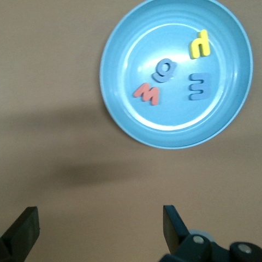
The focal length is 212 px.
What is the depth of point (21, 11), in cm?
28.2
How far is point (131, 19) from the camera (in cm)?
26.6
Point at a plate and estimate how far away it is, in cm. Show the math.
Pixel: (168, 121)
Edge pixels: (100, 74), (252, 74)
Size in the image = 252 − 100 = 152 px
Actual size ≈ 19.8 cm
Distance from the camera = focal length × actual size / size in the image = 212 × 19.8 / 152 = 27.6 cm
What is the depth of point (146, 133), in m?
0.30
